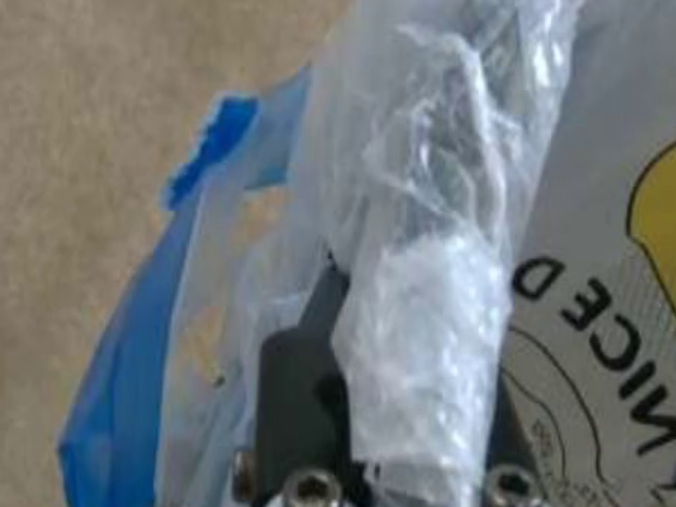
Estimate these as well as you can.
Check if pixel [675, 461] is closer to camera than pixel [666, 86].
No
is the camera less than 9 cm away from pixel [556, 194]
No
i need the depth for pixel [446, 106]
11.5 cm
